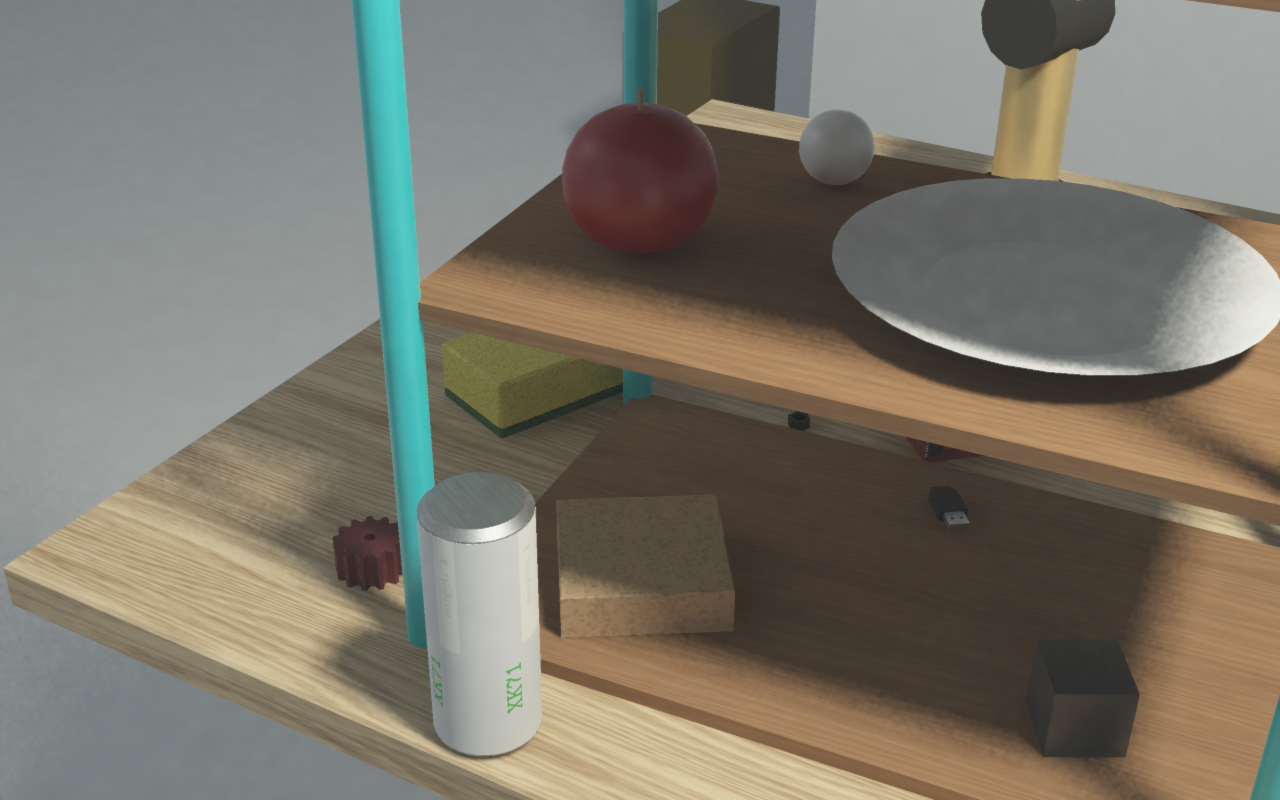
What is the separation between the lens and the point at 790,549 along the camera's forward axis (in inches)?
34.75

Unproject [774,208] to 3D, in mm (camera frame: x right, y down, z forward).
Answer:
(70, -100, 816)

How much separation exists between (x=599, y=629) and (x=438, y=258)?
8.177 feet

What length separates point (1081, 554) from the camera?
0.881 m

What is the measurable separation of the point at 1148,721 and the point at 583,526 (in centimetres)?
30.5

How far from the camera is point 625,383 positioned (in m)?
1.022

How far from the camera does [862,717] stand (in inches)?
30.15

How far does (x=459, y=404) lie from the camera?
1027mm

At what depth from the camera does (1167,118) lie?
208.2 centimetres

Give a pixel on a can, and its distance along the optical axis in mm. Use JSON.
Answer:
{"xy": [481, 612], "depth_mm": 703}

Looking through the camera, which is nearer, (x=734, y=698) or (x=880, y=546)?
(x=734, y=698)

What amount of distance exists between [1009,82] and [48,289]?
2399mm

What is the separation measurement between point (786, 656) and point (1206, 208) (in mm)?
706

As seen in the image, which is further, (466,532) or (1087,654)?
(1087,654)

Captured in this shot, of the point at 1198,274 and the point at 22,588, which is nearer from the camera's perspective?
the point at 1198,274

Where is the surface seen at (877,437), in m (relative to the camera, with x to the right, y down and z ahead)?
(0.151, 0.024, 1.001)

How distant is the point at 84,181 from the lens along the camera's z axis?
11.701 feet

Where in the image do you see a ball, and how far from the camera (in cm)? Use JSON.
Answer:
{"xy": [836, 147], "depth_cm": 81.6}

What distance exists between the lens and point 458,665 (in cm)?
72.1
